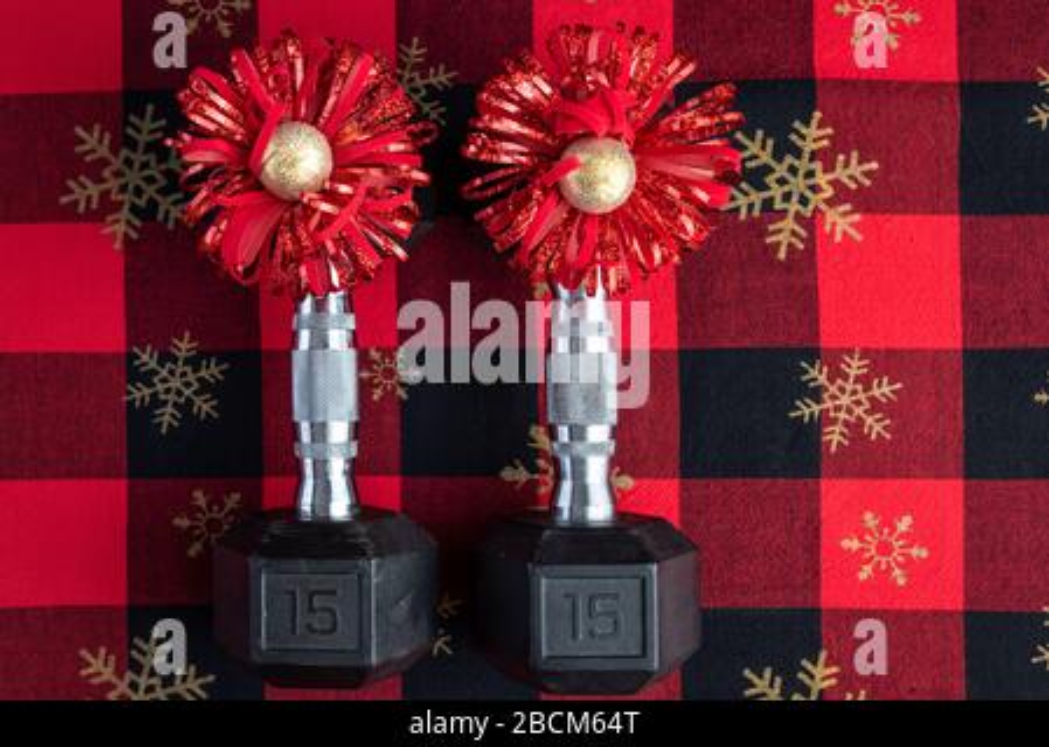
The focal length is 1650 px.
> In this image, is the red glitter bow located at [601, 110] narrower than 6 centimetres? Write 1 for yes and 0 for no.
0
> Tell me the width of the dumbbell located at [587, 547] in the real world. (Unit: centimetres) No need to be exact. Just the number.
10
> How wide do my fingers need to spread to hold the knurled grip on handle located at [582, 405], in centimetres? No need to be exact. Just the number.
3
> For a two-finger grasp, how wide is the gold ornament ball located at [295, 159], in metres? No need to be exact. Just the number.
0.04
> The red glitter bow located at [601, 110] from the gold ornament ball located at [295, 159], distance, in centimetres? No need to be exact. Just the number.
14
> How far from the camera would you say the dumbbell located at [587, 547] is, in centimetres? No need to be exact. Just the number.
78
